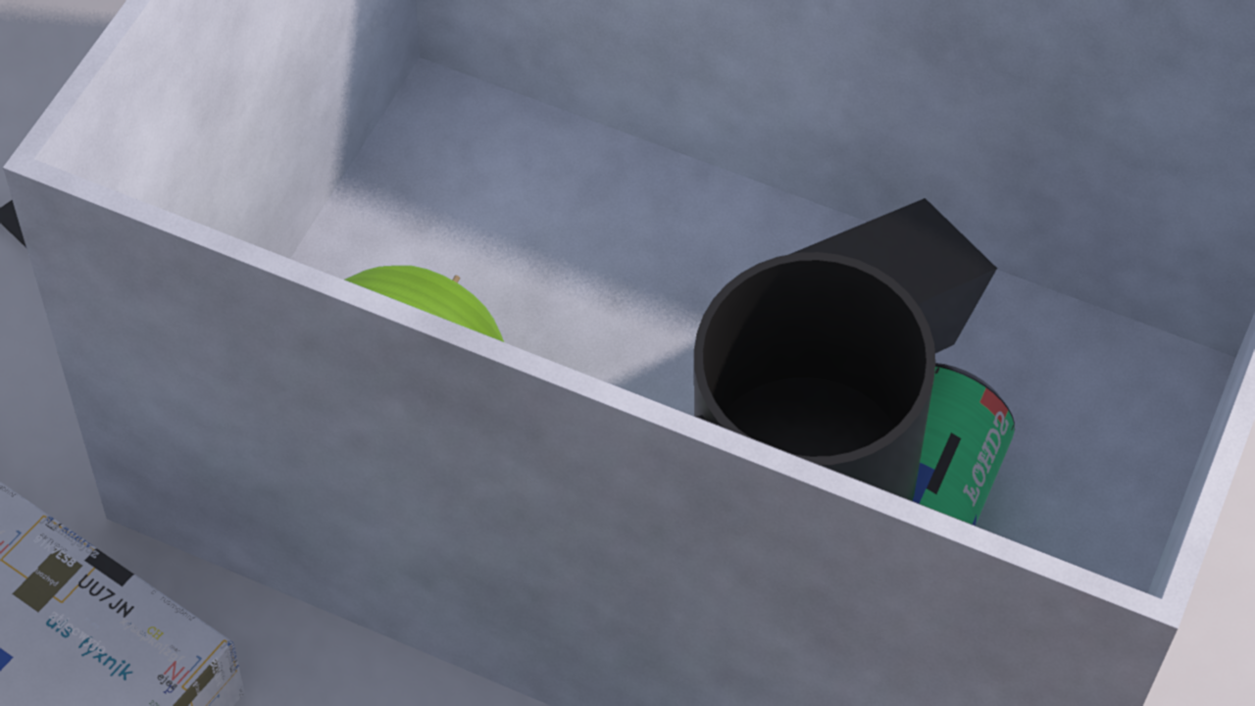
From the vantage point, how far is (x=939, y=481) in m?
0.92

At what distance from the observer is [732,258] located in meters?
1.04

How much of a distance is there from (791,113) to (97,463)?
0.31 m

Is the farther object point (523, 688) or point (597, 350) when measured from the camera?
point (597, 350)

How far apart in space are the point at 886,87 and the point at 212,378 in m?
0.30

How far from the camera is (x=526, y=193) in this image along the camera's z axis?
105.4 centimetres

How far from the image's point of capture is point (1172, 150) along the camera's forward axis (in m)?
0.94

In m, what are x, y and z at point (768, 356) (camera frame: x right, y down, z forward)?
(0.050, 0.001, 0.900)

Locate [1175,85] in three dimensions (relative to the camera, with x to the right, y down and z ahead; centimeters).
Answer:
(19.7, -9.6, 91.1)

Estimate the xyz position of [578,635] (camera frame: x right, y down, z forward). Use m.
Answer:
(-0.017, 0.098, 0.873)

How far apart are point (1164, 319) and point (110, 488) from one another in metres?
0.42

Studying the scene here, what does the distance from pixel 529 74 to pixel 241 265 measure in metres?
0.32

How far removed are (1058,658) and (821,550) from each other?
0.08 m

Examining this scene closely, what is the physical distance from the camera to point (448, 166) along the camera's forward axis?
1.06m

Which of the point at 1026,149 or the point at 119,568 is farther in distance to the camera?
the point at 1026,149

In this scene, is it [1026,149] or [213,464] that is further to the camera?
[1026,149]

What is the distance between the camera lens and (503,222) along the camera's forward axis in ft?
3.43

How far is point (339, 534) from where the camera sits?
0.89 meters

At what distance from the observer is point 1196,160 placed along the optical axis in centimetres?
93.7

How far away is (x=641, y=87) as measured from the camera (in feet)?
3.43

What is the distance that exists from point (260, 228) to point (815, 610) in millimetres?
313
